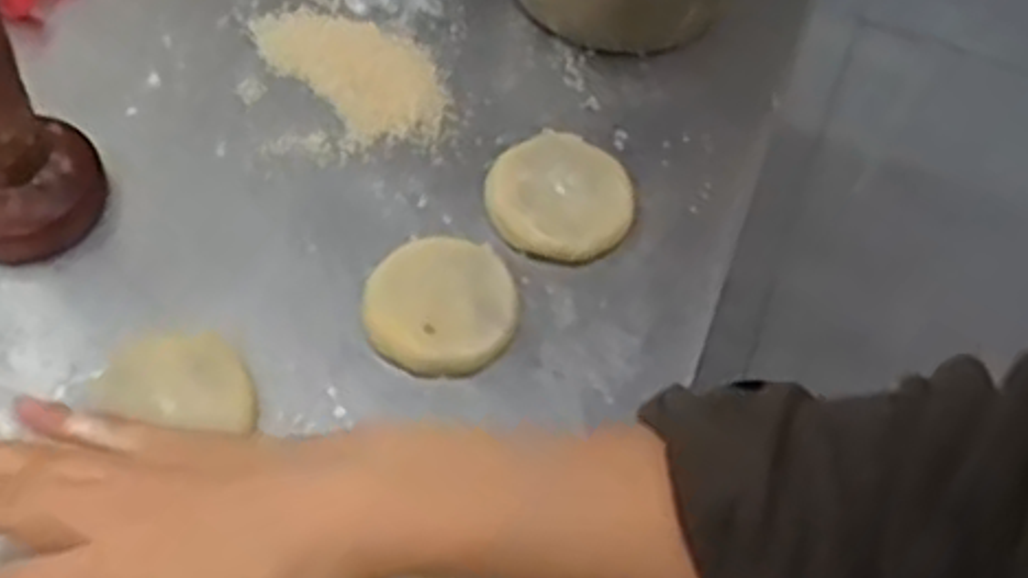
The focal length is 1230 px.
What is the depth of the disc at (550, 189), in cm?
54.8
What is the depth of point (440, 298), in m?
0.504
